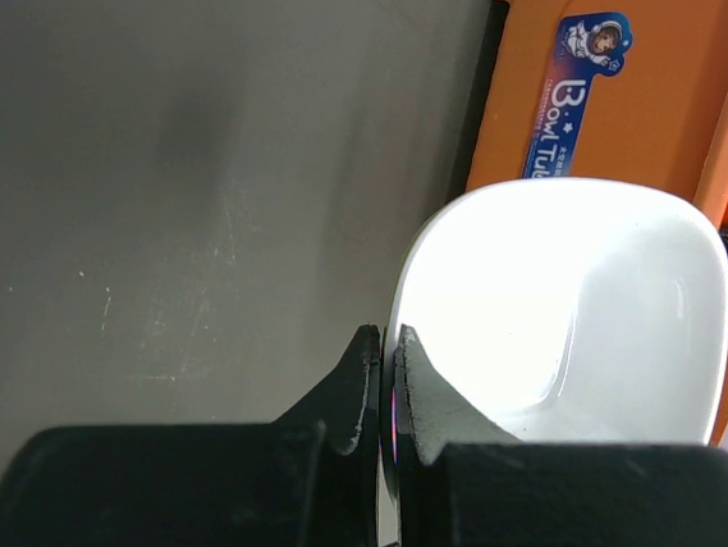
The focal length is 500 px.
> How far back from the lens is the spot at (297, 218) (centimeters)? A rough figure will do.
27 centimeters
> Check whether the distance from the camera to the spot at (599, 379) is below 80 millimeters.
No
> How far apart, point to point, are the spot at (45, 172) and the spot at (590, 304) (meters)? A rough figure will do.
0.20 meters
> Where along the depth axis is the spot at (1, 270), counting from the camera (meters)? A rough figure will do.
0.19 meters
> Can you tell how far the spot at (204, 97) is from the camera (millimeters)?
216 millimeters
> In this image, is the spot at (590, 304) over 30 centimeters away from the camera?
No
